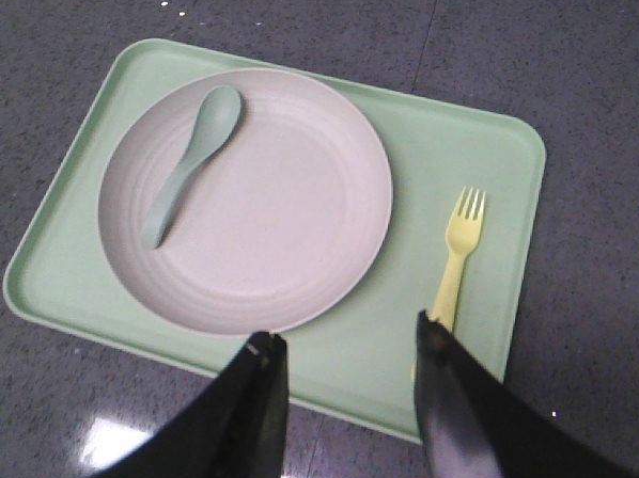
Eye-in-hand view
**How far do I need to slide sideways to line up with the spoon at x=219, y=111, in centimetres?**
10.4 to the left

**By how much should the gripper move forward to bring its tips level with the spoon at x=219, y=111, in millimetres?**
343

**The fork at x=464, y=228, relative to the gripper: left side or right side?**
right

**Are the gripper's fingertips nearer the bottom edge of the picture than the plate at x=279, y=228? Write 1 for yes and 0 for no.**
1

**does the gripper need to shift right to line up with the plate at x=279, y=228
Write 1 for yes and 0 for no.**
0

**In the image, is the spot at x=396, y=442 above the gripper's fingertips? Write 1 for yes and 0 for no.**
0

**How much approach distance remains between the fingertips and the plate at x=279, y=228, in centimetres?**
29.0

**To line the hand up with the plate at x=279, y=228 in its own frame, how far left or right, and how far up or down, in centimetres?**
5.2 to the left, then 8.0 down

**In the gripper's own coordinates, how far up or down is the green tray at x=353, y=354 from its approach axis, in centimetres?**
15.3 down

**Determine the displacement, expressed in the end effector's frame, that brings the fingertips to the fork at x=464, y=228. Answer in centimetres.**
9.2 to the right, then 7.7 down, then 28.2 forward

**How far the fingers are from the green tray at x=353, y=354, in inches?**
10.8

